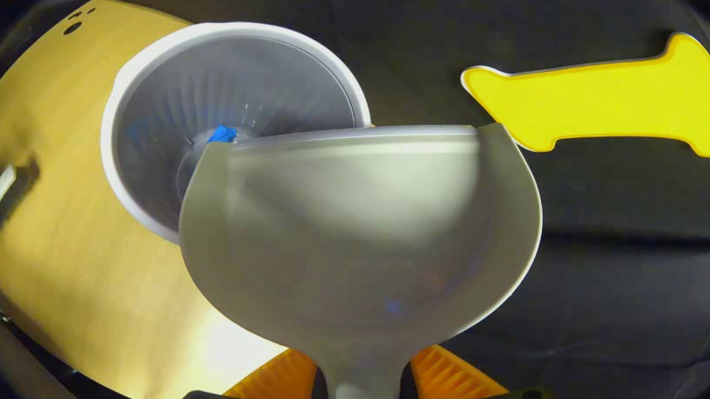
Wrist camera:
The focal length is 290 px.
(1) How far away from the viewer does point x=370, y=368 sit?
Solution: about 9.7cm
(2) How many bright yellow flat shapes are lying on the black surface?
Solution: Just one
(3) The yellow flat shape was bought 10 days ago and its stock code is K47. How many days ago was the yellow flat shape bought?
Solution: The yellow flat shape was bought 10 days ago.
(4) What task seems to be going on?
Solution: Emptying a dustpan into a bin
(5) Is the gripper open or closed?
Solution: Closed
